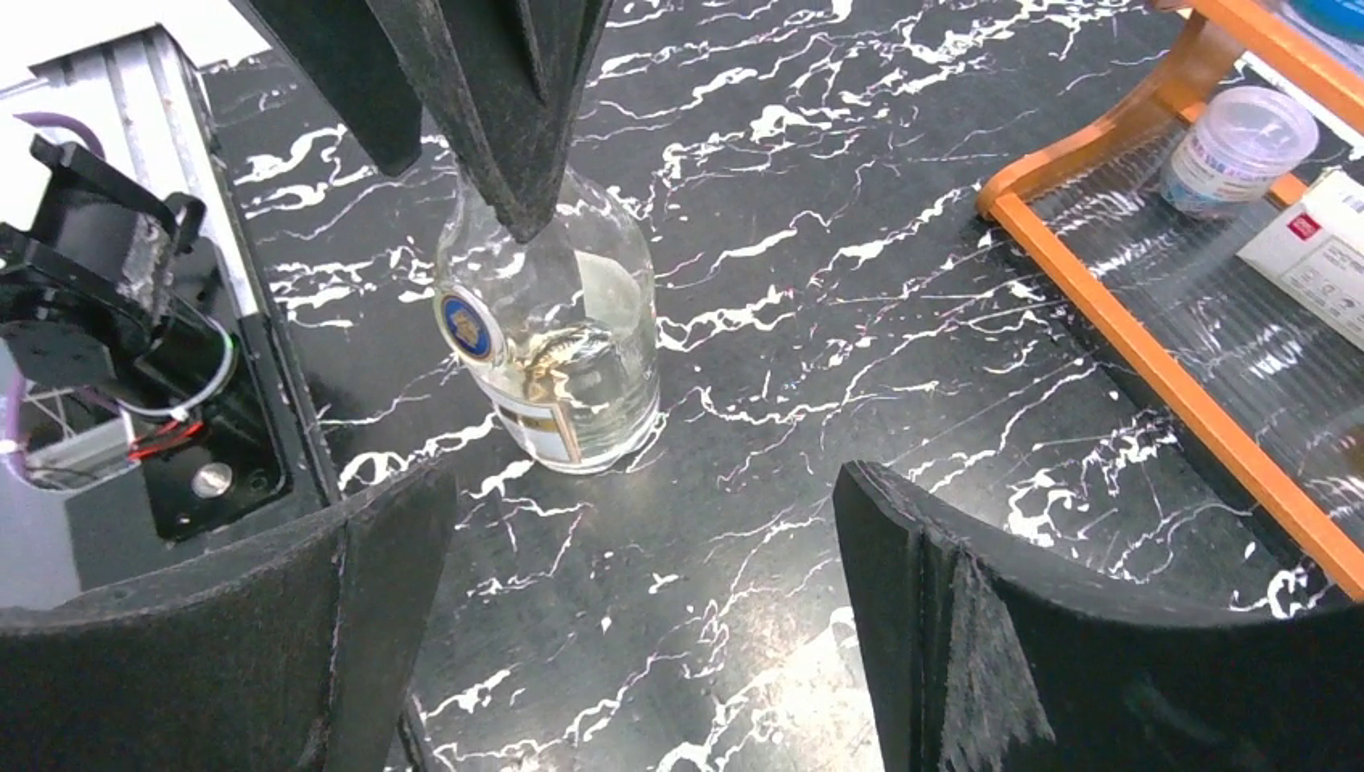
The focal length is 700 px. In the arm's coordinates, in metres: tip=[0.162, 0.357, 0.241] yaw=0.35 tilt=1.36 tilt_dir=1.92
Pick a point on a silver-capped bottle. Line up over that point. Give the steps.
Silver-capped bottle: pixel (542, 301)
Where the gripper would land: (677, 639)
Offset right in the image ≈ -0.043 m
Offset up in the image ≈ 0.093 m
Image right, in the arm's axes = (cos(yaw), sin(yaw)) = (cos(0.35), sin(0.35)) = (0.939, 0.343)
Image up, in the arm's axes = (-sin(yaw), cos(yaw)) = (-0.343, 0.939)
Move = offset right × image right + offset up × image up = -0.043 × (0.939, 0.343) + 0.093 × (-0.343, 0.939) = (-0.072, 0.073) m
New position = tip + move = (0.162, 0.357) + (-0.072, 0.073) = (0.090, 0.430) m
Length of the move = √((-0.072)² + 0.073²) = 0.103 m
Lined up before the move (within 0.02 m)? 0.103 ≥ 0.02, so no
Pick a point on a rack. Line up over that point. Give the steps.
Rack: pixel (1252, 377)
Where the gripper would land: (677, 639)
Offset right in the image ≈ 0.341 m
Offset up in the image ≈ 0.140 m
Image right, in the arm's axes = (cos(yaw), sin(yaw)) = (cos(0.35), sin(0.35)) = (0.939, 0.343)
Image up, in the arm's axes = (-sin(yaw), cos(yaw)) = (-0.343, 0.939)
Move = offset right × image right + offset up × image up = 0.341 × (0.939, 0.343) + 0.140 × (-0.343, 0.939) = (0.272, 0.248) m
New position = tip + move = (0.162, 0.357) + (0.272, 0.248) = (0.434, 0.605) m
Length of the move = √(0.272² + 0.248²) = 0.368 m
Lined up before the move (within 0.02 m)? 0.368 ≥ 0.02, so no
